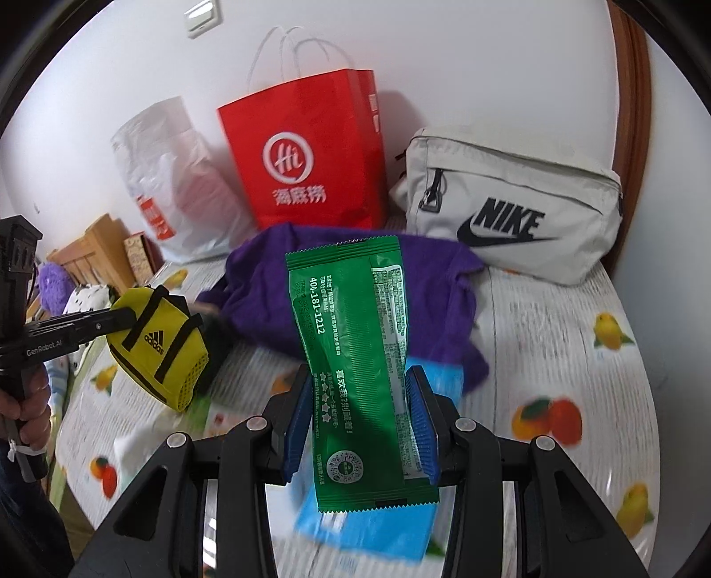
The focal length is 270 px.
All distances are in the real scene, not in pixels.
- Euclidean the spot at pixel (301, 210)–the spot at pixel (382, 484): 414mm.
- depth at the spot at pixel (534, 168): 274mm.
- the spot at pixel (519, 125) → the spot at pixel (534, 168) length: 160mm.
- distance from the spot at pixel (327, 508) to the spot at pixel (226, 267): 374mm.
